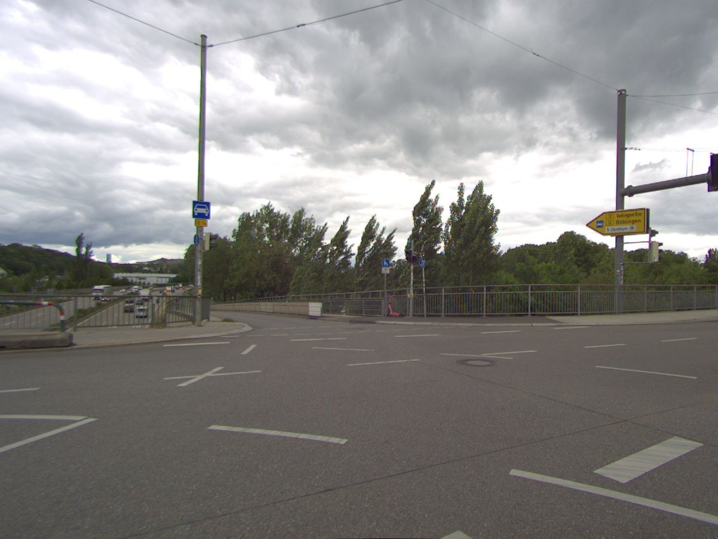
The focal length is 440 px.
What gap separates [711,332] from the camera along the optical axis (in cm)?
1229

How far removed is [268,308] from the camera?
35.7 m

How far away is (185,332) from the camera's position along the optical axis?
1272 cm

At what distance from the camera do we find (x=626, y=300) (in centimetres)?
2396

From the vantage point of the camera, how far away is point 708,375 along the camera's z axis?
6914 mm

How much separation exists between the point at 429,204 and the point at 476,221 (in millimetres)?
5968

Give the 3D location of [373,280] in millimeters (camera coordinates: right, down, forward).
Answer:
(981, 691, 29992)

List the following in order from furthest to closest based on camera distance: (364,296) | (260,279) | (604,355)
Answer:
(260,279), (364,296), (604,355)

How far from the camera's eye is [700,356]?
8.47 m

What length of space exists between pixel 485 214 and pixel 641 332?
933cm

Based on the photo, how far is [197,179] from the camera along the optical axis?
62.9 ft

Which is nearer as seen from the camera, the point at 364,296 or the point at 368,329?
the point at 368,329

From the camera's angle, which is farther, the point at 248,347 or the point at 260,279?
the point at 260,279

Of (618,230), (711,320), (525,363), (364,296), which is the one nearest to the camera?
(525,363)

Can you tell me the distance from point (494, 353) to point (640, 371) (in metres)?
2.68

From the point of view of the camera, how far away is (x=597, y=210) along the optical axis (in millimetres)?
20778

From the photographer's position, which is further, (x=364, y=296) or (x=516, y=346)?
(x=364, y=296)

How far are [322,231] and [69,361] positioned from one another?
32.5m

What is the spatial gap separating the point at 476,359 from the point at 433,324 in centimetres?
775

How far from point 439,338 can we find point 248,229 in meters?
64.1

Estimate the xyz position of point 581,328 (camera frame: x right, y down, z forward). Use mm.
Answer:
(7130, 1809, 13717)

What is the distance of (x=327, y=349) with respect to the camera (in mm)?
9857

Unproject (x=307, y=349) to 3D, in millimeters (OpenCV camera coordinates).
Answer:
(-1124, 1691, 9796)
